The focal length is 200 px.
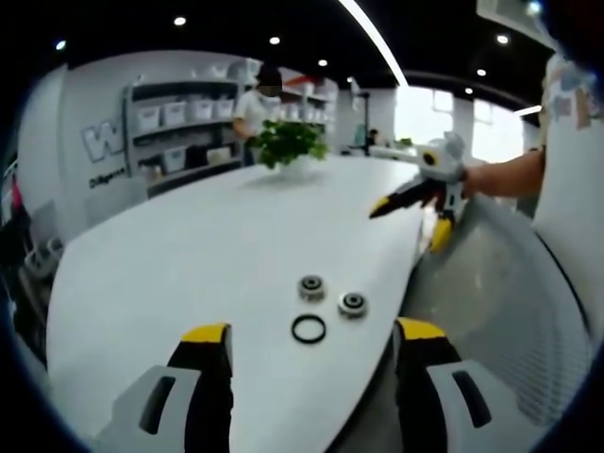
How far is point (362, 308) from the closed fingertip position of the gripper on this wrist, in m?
0.162

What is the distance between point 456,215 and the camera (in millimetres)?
275

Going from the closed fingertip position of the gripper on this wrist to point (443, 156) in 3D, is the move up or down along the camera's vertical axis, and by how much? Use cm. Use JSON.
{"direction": "up", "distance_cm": 17.3}

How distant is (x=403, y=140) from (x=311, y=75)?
7.476 feet

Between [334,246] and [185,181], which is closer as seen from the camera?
[334,246]

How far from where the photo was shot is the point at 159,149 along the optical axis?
1.832 metres

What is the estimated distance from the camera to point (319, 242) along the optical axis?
1.460 ft

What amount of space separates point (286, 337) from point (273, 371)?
0.173ft

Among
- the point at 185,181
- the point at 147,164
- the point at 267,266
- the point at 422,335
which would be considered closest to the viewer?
the point at 422,335

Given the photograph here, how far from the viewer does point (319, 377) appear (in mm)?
187

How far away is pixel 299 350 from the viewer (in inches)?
8.64

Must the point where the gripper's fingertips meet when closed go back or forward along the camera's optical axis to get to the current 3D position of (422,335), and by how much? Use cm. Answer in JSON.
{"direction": "back", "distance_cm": 3.3}

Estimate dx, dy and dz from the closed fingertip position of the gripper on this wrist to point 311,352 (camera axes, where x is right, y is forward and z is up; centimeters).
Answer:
(0.0, 10.1, -8.9)

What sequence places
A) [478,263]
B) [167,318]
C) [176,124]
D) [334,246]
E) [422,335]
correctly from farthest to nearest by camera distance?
1. [176,124]
2. [334,246]
3. [167,318]
4. [478,263]
5. [422,335]

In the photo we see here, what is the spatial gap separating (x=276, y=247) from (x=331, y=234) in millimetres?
134

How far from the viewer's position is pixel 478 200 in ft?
0.743

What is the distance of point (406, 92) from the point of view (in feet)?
11.536

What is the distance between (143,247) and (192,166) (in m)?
1.997

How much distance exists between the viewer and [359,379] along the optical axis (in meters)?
0.179

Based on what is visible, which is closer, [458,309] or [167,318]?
[458,309]

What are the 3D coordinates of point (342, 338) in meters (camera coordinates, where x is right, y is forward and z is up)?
(0.043, 0.234, -0.137)

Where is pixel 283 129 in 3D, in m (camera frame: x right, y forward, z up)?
(-0.112, 0.810, 0.460)

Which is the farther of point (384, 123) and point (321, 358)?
point (384, 123)

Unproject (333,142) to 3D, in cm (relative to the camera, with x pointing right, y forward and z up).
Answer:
(56.0, 420.4, 203.1)

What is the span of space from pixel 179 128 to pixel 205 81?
2.035 feet

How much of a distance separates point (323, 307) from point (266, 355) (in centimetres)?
11.0

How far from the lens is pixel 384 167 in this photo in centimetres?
128.5
